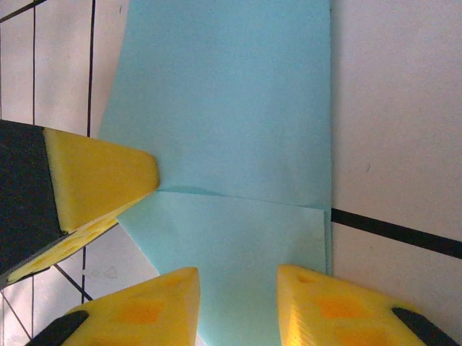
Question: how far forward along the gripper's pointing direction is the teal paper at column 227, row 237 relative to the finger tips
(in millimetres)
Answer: about 19 mm

